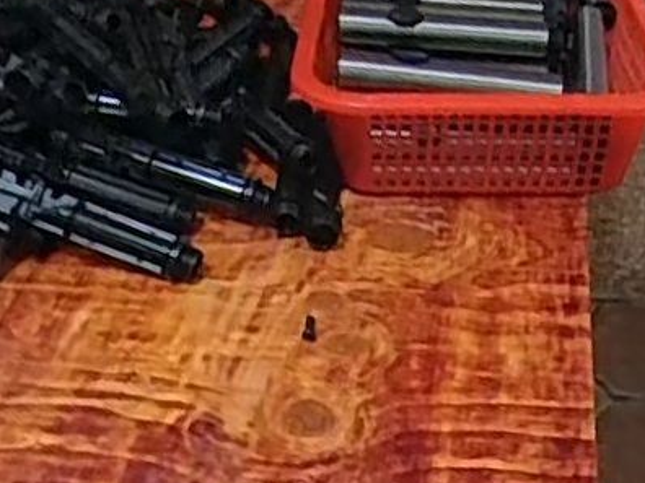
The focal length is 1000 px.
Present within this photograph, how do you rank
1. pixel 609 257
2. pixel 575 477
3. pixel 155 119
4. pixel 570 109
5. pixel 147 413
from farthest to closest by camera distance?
1. pixel 609 257
2. pixel 155 119
3. pixel 570 109
4. pixel 147 413
5. pixel 575 477

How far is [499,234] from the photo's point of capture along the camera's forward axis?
633 mm

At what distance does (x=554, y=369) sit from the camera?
0.535 metres

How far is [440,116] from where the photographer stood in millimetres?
596

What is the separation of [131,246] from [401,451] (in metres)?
0.211

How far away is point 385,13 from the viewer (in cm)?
65.5

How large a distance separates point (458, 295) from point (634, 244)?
1.145 meters

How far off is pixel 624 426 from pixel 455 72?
85.8 cm

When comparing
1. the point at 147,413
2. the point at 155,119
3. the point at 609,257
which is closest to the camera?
the point at 147,413

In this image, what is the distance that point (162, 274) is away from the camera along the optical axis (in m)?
0.614

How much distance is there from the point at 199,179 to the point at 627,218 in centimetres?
120.4

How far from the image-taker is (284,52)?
80.7 centimetres

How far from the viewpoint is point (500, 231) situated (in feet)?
2.088

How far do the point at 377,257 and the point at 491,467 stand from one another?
6.81 inches

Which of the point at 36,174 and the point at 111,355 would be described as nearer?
the point at 111,355

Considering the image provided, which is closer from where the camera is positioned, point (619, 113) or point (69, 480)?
point (69, 480)

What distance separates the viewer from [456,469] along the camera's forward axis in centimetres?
48.9

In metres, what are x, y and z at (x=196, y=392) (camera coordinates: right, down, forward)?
(-0.065, 0.079, 0.543)

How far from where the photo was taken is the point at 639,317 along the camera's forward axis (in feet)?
4.903

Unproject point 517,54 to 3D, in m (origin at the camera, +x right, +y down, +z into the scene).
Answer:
(0.127, -0.123, 0.637)

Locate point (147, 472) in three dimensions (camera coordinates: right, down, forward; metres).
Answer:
(-0.083, 0.111, 0.501)

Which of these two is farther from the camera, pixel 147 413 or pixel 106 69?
pixel 106 69

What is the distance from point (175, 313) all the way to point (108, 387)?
63 mm
